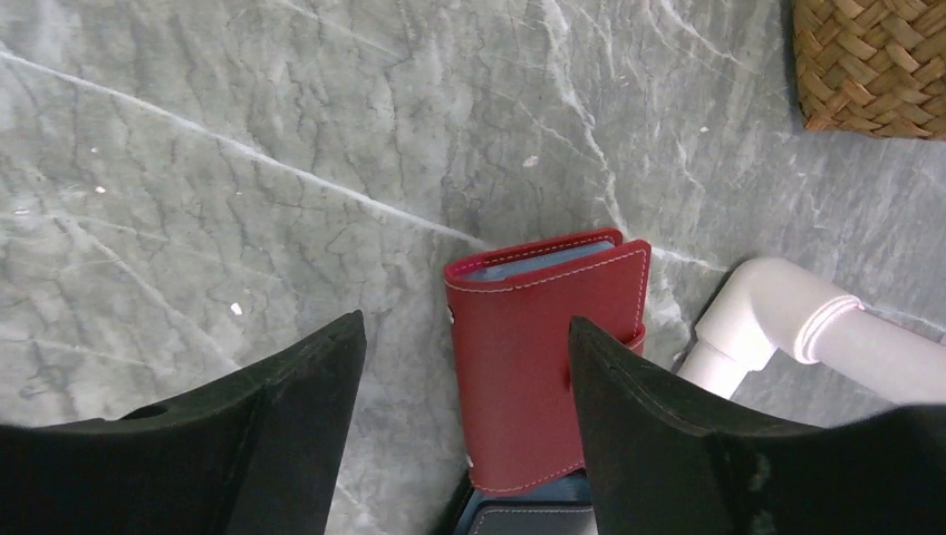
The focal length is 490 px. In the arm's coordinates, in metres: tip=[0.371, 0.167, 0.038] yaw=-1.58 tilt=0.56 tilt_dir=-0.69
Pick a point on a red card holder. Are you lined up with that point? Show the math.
Red card holder: at (510, 314)
Spot straight below the gripper: (446, 299)
Error right in the image: about 0.019 m
Error up in the image: about -0.005 m
Image right, in the arm's axes = (cos(yaw), sin(yaw)) = (cos(-1.58), sin(-1.58)) = (-0.009, -1.000)
Image up, in the arm's axes = (-sin(yaw), cos(yaw)) = (1.000, -0.009)
Move = error right * image right + error up * image up = 0.019 * (-0.009, -1.000) + (-0.005) * (1.000, -0.009) = (-0.005, -0.019) m
New position = tip + move = (0.371, 0.167) + (-0.005, -0.019) = (0.366, 0.148) m
Distance to move = sqrt((-0.005)^2 + (-0.019)^2) = 0.01965 m
Lined up (within 0.02 m)? 0.01965 < 0.02, so yes
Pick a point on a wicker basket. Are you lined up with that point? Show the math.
Wicker basket: at (868, 41)
Spot straight below the gripper: (446, 299)
Error right in the image: about 0.139 m
Error up in the image: about 0.079 m
Image right, in the arm's axes = (cos(yaw), sin(yaw)) = (cos(-1.58), sin(-1.58)) = (-0.009, -1.000)
Image up, in the arm's axes = (-sin(yaw), cos(yaw)) = (1.000, -0.009)
Move = error right * image right + error up * image up = 0.139 * (-0.009, -1.000) + 0.079 * (1.000, -0.009) = (0.078, -0.140) m
New position = tip + move = (0.371, 0.167) + (0.078, -0.140) = (0.449, 0.027) m
Distance to move = sqrt(0.078^2 + (-0.140)^2) = 0.160 m
Lined up (within 0.02 m)? 0.160 >= 0.02, so no
